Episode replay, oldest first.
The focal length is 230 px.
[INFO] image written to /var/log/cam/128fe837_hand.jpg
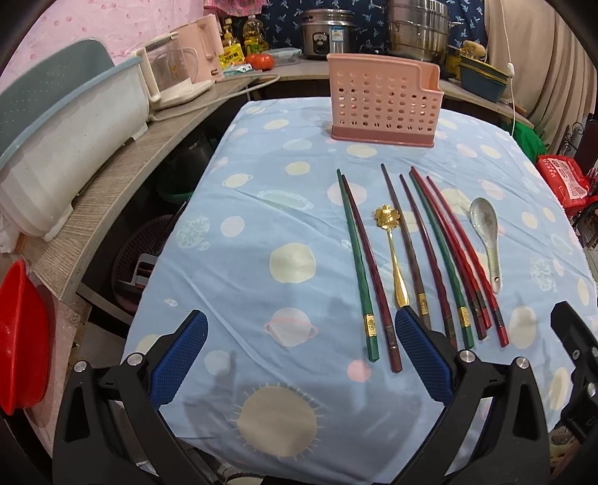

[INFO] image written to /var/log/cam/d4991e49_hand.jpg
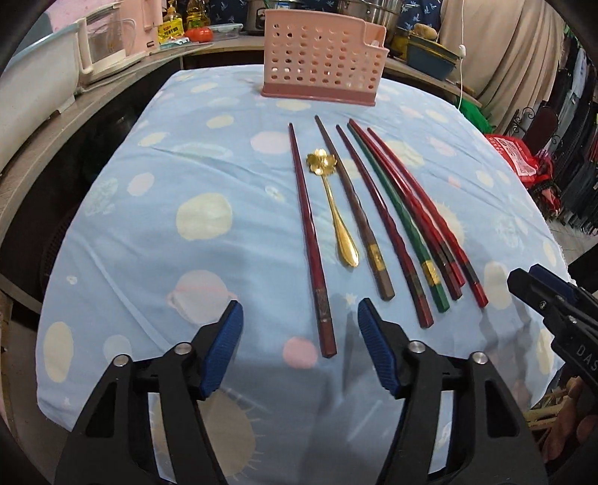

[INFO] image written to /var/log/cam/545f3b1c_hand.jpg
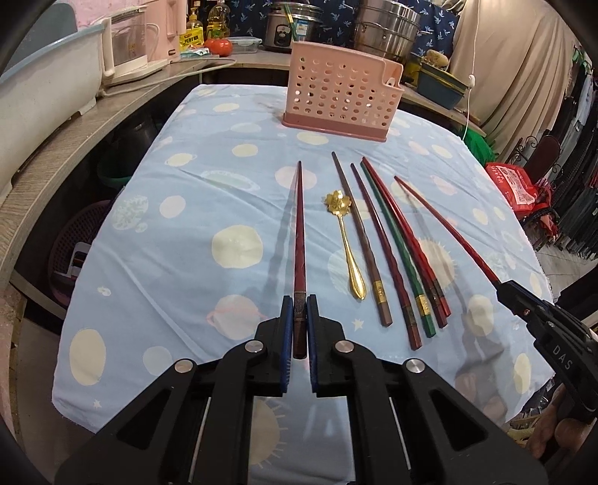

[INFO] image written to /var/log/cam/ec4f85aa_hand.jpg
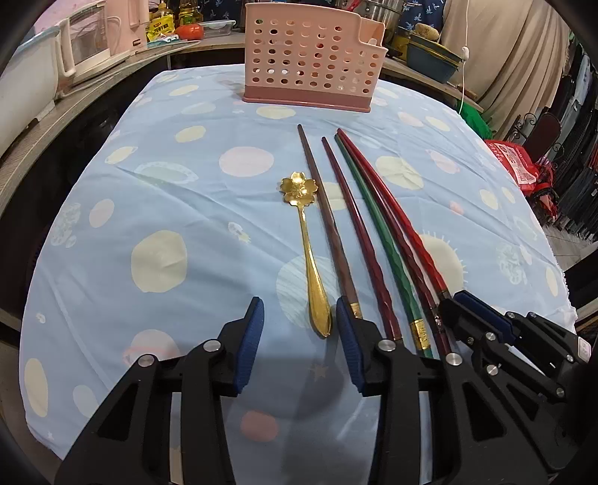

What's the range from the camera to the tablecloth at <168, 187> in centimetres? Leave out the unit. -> 16.7
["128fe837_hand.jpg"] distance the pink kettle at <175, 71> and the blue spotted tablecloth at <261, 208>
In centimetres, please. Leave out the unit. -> 54.3
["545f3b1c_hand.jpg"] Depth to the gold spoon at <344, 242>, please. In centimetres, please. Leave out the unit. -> 21.5
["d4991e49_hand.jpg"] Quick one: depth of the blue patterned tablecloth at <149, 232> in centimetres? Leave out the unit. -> 15.1
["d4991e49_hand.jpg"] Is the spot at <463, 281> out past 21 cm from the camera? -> No
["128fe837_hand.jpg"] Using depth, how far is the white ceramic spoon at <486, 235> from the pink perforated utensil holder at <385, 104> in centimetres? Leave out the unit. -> 23.6
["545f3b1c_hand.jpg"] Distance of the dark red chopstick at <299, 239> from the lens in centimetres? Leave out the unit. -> 18.7
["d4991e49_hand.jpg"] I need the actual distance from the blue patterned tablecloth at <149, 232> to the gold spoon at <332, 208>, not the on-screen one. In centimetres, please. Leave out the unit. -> 14.6
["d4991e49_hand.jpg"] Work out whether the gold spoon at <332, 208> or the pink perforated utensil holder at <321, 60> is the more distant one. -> pink perforated utensil holder
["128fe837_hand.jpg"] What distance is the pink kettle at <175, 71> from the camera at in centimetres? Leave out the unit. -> 43.0
